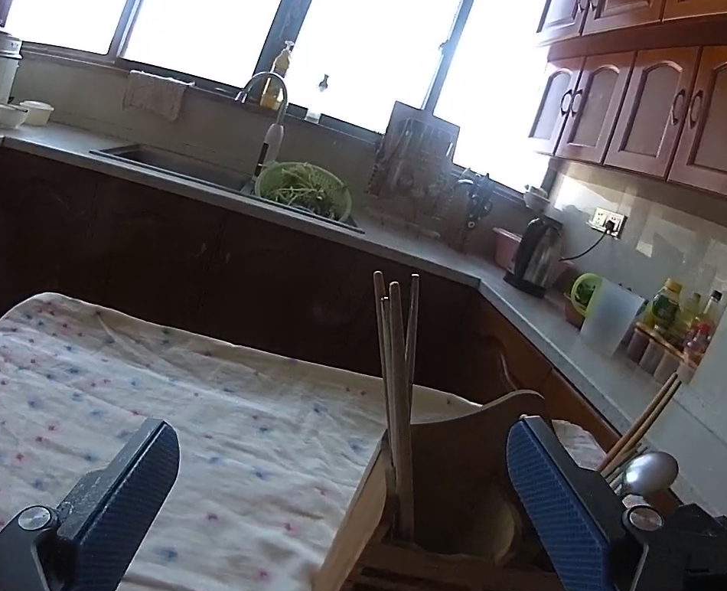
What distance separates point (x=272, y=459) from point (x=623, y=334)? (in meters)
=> roughly 0.97 m
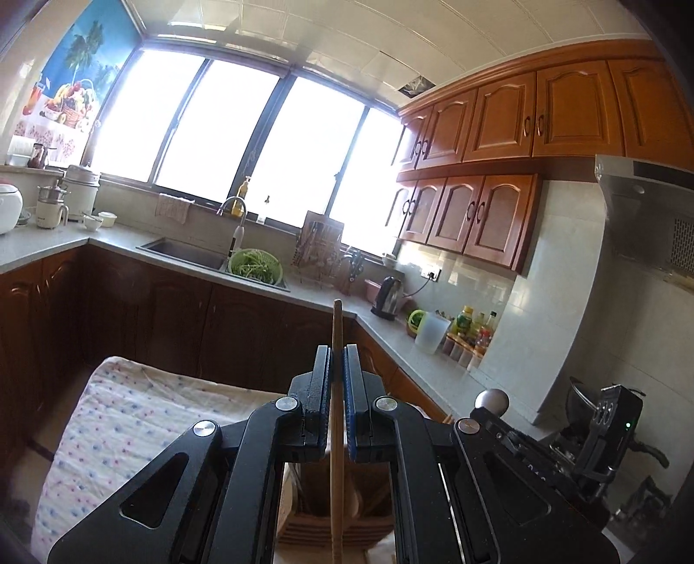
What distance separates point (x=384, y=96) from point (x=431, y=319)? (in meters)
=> roughly 1.69 m
